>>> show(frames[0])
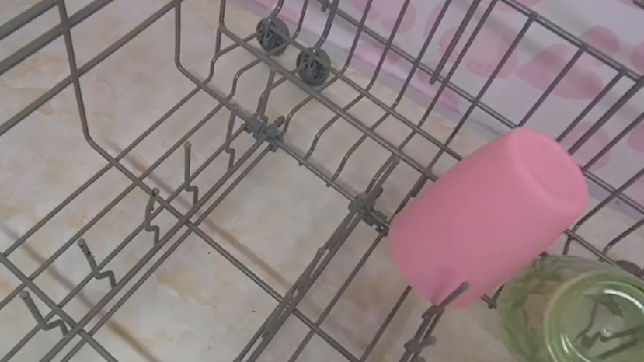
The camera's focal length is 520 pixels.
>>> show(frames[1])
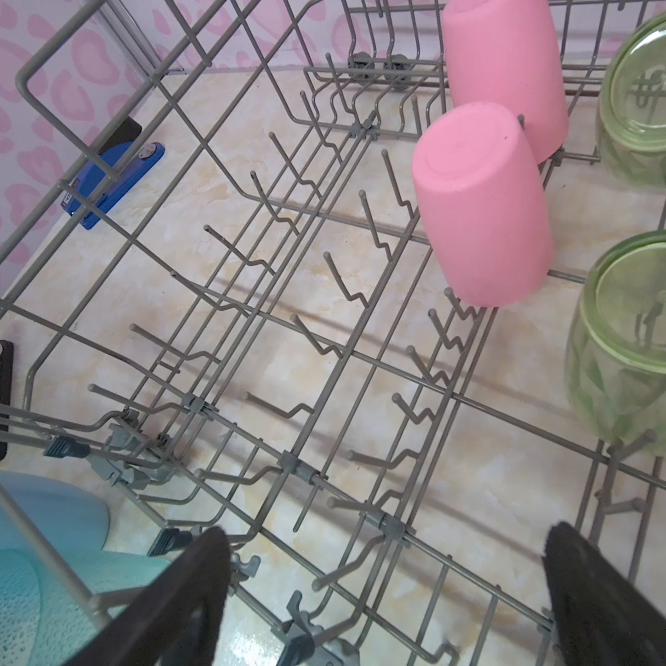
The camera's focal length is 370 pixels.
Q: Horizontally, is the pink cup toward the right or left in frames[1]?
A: right
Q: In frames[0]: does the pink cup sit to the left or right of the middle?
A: right
